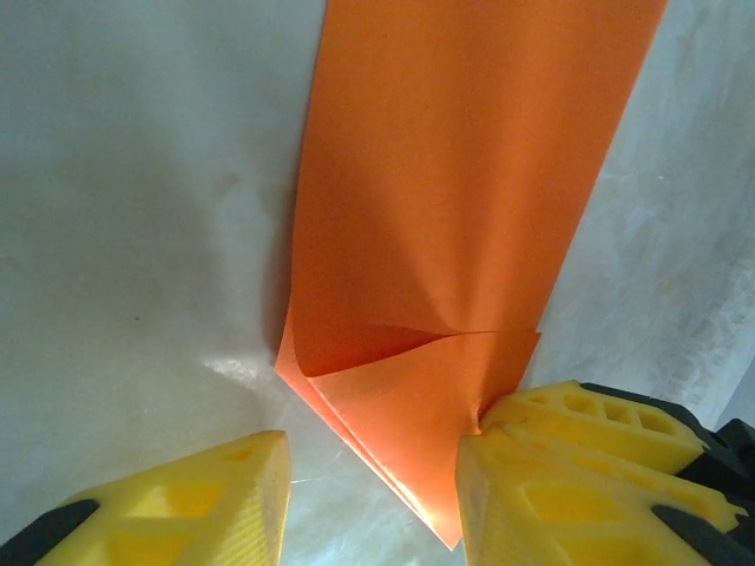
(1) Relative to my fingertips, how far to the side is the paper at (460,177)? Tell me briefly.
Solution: Maybe 1.9 cm right.
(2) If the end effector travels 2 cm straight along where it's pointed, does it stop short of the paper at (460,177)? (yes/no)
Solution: Yes
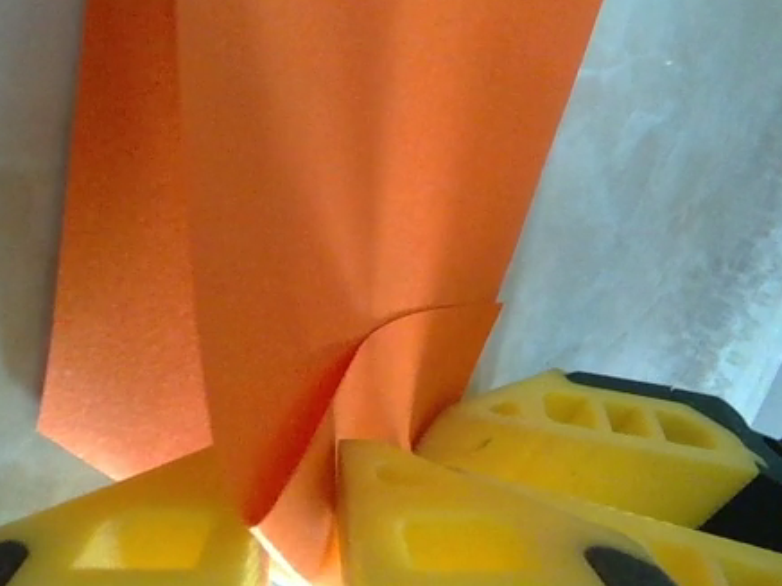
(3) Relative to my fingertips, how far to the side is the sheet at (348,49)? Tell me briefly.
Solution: Maybe 0.5 cm right.
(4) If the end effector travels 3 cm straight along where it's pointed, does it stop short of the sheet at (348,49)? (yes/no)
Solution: No
